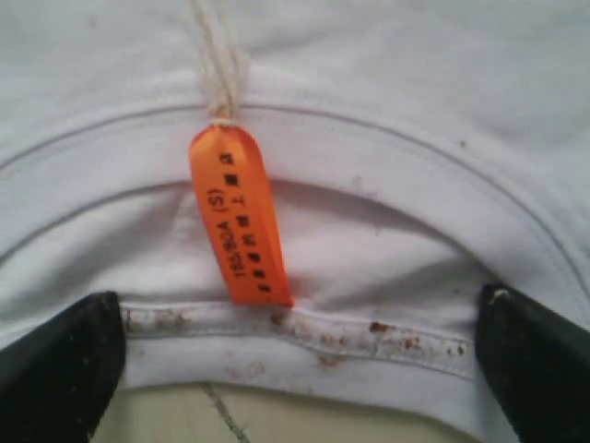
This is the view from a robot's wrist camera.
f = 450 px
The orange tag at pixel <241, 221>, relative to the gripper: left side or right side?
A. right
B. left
B
